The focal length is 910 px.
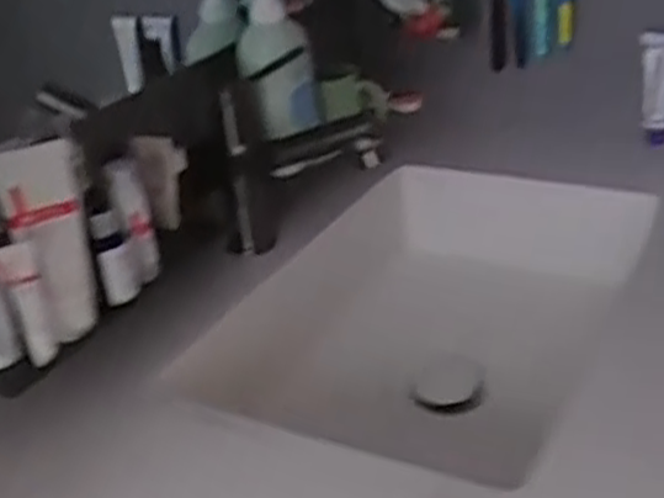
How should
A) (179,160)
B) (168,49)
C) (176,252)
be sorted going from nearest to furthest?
(179,160)
(176,252)
(168,49)

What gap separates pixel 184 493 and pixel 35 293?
0.19 m

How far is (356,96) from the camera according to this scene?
41.53 inches

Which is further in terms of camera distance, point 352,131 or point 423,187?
point 423,187

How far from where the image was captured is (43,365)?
0.72 meters

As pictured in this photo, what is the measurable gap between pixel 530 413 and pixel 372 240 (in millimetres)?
279

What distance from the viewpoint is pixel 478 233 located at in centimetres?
107.4

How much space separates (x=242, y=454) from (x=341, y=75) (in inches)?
18.63

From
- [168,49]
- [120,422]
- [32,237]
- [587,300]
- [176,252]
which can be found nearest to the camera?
[32,237]

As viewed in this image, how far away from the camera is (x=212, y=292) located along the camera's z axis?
3.311 feet

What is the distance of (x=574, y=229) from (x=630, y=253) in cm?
8.9

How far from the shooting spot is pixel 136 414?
0.77m

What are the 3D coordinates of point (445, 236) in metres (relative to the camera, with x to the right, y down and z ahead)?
(0.136, -0.016, 1.094)

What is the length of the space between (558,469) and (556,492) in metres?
0.04

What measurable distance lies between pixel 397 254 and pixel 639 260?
291mm

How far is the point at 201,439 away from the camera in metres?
0.72

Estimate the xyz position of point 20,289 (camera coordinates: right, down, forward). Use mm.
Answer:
(-232, 30, 678)

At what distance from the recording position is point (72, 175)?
701mm

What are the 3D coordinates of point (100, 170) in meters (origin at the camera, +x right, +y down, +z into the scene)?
(-0.193, -0.065, 0.758)

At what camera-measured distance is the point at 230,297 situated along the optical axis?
101.0 centimetres

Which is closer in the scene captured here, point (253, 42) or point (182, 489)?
point (182, 489)

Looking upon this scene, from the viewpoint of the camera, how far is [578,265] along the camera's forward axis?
1098 mm

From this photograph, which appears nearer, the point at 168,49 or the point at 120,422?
the point at 120,422
